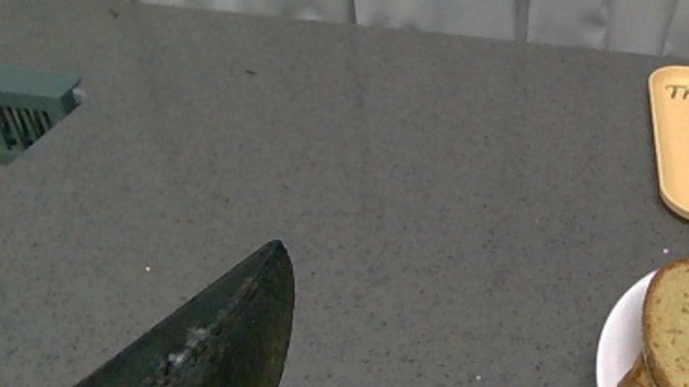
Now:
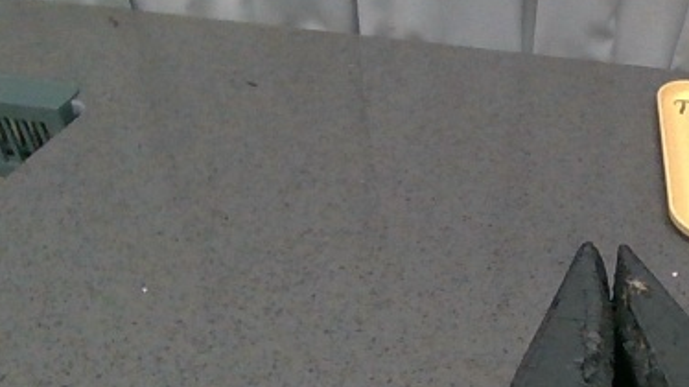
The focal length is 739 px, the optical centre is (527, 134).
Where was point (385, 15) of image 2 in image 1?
[382, 5]
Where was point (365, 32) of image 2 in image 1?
[362, 21]
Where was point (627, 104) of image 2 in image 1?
[619, 89]
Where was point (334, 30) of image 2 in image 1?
[331, 20]
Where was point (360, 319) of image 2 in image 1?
[358, 295]
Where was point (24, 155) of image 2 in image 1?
[27, 144]
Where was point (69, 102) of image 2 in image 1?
[70, 91]
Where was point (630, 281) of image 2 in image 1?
on the gripper
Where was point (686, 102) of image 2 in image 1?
[677, 87]
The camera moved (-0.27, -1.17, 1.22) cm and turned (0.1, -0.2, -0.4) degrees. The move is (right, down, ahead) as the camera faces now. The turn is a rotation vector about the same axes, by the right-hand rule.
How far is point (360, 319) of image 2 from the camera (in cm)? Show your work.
Match in image 1: (358, 295)
Lens distortion: small
With the camera's turn undone = (358, 295) rotated by (-0.1, 0.2, 0.4) degrees = (360, 295)
Disparity in y = 295 - 319 = -24 px
Pixels from centre = 295 - 134 = 161 px
Depth = (focal length × move down - pixels from centre × move ahead) / disparity = (739 × (-1.17) - 161 × 1.22) / (-24) = (-864.63 - 196.42) / (-24) = -1061.05 / (-24) = 44.2 cm
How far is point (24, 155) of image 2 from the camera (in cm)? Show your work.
Match in image 1: (27, 144)
Lens distortion: too large to triangulate
Depth by eye ≈ 66.3 cm
